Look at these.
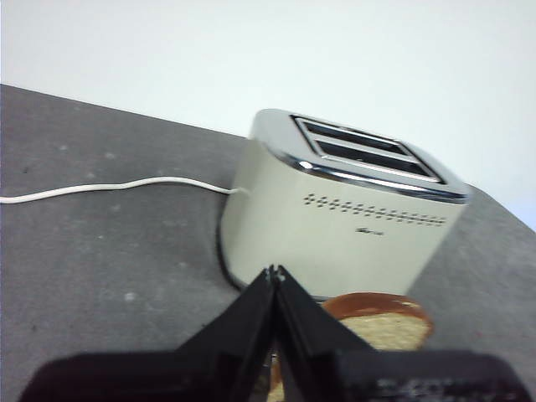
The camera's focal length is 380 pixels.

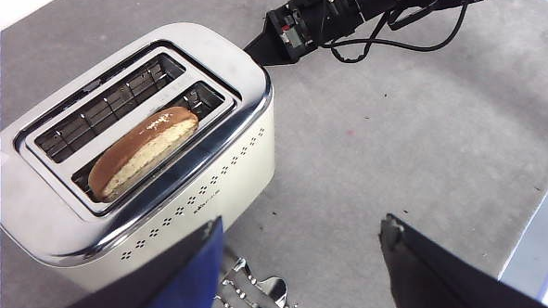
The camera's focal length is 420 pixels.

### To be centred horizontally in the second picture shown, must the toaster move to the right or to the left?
right

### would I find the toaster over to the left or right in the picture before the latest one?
right

